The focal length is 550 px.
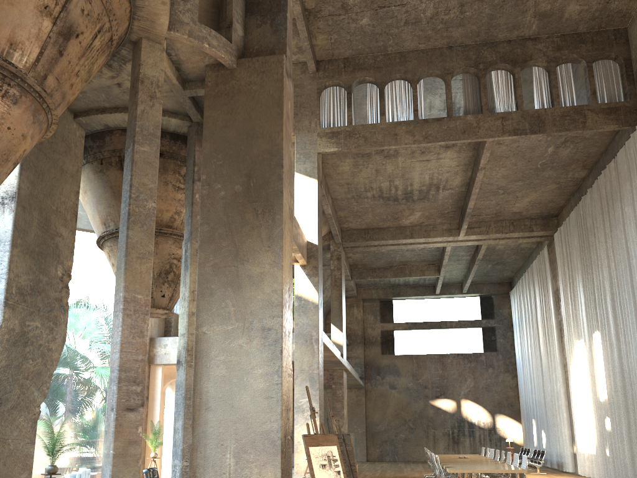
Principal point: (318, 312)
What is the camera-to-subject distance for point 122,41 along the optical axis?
6.78 metres

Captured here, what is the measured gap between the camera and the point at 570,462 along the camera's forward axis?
64.4 ft

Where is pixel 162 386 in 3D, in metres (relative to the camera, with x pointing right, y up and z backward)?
(-4.11, -1.92, -14.37)

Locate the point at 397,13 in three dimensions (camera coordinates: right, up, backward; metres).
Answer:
(1.94, 7.33, -13.39)

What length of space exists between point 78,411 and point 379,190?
132 ft

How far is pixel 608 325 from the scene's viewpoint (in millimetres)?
15412

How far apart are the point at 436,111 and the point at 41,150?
55.0ft

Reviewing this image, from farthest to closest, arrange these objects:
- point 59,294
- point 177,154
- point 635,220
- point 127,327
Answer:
point 635,220
point 177,154
point 59,294
point 127,327

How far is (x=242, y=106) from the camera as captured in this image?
23.6 feet

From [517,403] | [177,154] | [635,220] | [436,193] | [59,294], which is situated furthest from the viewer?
[517,403]

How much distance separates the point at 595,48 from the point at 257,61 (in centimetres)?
1080

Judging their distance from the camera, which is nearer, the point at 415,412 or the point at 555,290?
the point at 555,290

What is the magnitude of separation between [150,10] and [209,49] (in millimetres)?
868

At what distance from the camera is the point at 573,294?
1837 centimetres

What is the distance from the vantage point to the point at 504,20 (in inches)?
538

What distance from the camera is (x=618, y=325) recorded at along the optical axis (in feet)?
48.7

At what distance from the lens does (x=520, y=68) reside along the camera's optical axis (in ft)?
46.2

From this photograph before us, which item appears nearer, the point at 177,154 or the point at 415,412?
the point at 177,154

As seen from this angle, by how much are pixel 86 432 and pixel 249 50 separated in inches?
1852

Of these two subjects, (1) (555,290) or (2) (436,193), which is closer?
(2) (436,193)

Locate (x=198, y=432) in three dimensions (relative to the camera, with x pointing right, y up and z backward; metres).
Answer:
(-1.40, -1.39, -6.38)

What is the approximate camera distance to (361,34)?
555 inches

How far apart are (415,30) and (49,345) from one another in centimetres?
1171
